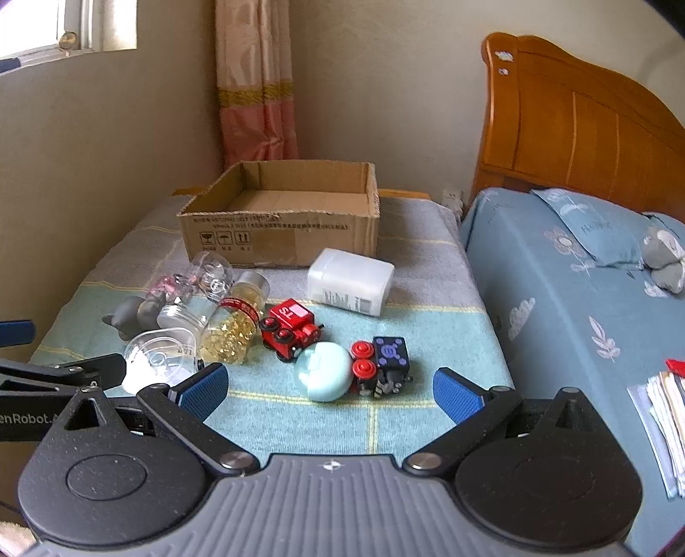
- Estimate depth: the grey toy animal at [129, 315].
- 288 millimeters.
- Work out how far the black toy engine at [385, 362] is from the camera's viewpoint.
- 264 millimeters.
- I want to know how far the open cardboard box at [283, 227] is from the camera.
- 372 millimeters.
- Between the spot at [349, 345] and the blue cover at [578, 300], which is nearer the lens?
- The spot at [349, 345].
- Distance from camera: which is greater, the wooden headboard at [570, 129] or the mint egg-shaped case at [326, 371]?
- The wooden headboard.
